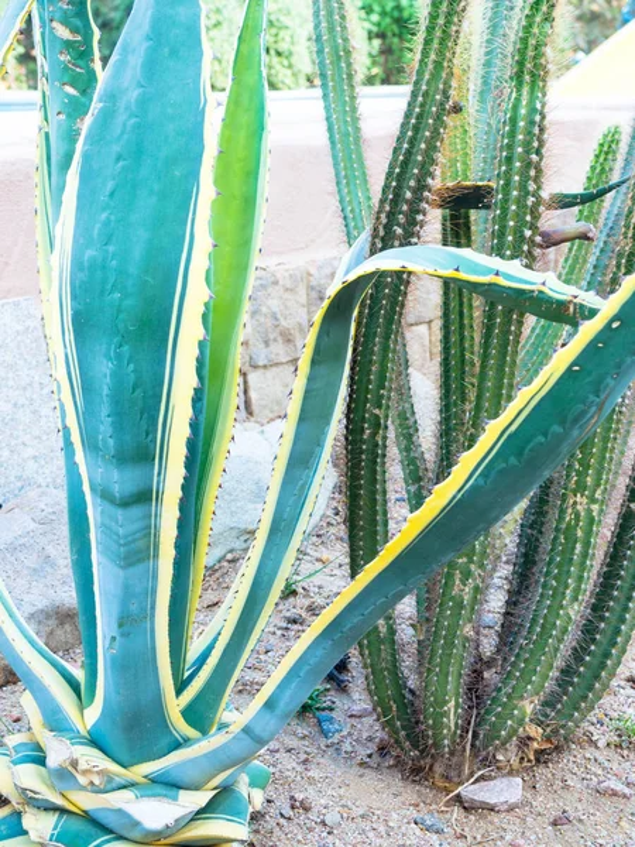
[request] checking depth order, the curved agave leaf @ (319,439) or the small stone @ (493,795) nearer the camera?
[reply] the curved agave leaf
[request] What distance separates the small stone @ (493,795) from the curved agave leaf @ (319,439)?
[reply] 0.65 meters
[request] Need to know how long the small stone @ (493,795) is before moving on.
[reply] 0.08 meters
